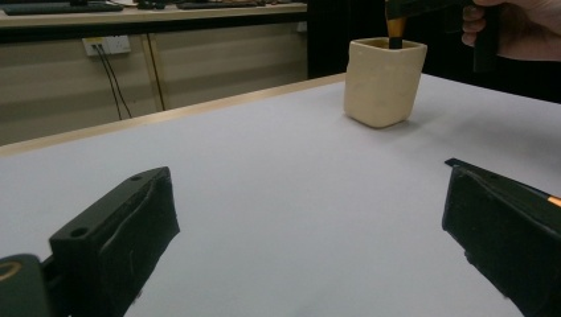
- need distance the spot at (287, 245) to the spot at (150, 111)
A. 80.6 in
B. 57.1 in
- B
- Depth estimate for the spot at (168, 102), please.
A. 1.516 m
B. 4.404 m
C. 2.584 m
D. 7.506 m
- A
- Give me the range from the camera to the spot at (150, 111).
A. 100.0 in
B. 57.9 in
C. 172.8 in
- B
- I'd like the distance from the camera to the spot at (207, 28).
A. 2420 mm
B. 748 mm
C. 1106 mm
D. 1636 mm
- C
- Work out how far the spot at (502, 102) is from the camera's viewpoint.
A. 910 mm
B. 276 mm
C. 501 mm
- C
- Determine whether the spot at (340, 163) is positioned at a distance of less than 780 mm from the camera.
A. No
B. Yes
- B
